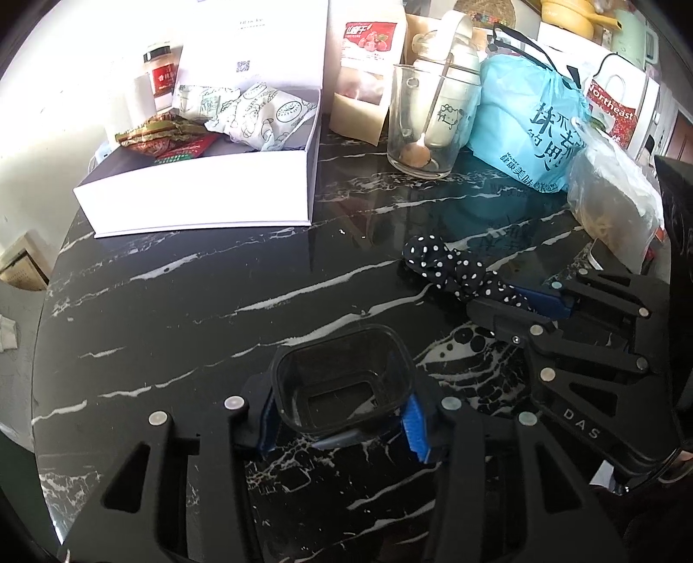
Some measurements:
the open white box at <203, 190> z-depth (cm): 16.3
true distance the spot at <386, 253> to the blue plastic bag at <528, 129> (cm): 25.0
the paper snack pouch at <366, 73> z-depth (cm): 24.2
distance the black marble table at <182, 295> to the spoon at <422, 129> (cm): 24.6
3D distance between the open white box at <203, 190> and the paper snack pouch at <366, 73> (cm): 23.2
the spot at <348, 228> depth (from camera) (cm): 19.6
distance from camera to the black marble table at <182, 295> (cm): 15.0
